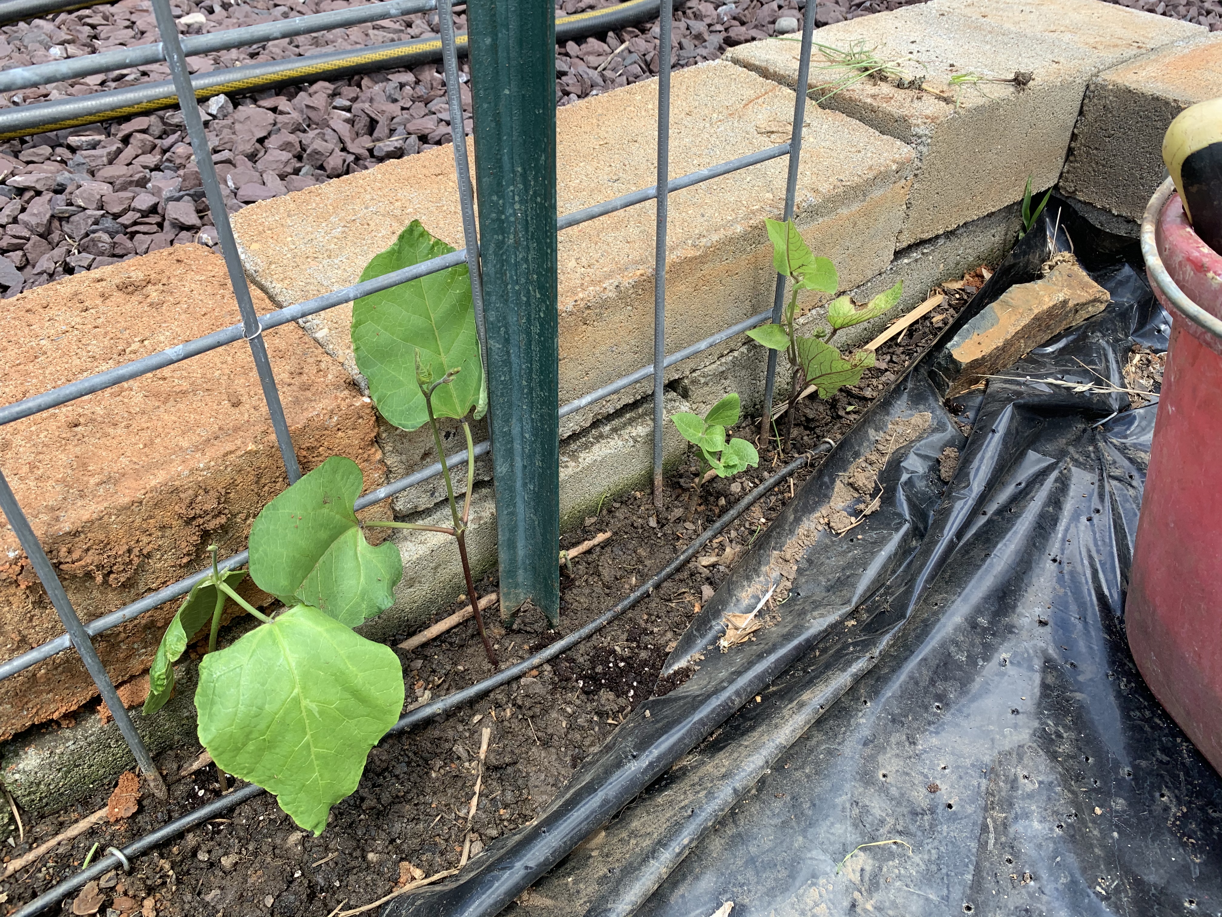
Operator: Estimate the camera's range to the plant stem near (457, 520). Answer in cm. Tell me briefly.
Robot: The depth of the plant stem near (457, 520) is 64.8 cm.
Operator: Quick one: depth of the surface at (482, 645)? Answer in cm. Use a full sentence.
Robot: The z-distance from the camera to the surface at (482, 645) is 73.8 cm.
Operator: Tell me the distance between the large green leaf near (298, 708) and the piece of wood debris near (449, 623). Answer in cm. Use a full sentence.
Robot: The piece of wood debris near (449, 623) lies at a distance from the large green leaf near (298, 708) of about 19.6 cm.
Operator: What is the depth value of the large green leaf near (298, 708)? Answer in cm. Use a full sentence.
Robot: The z-distance from the camera to the large green leaf near (298, 708) is 54.8 cm.
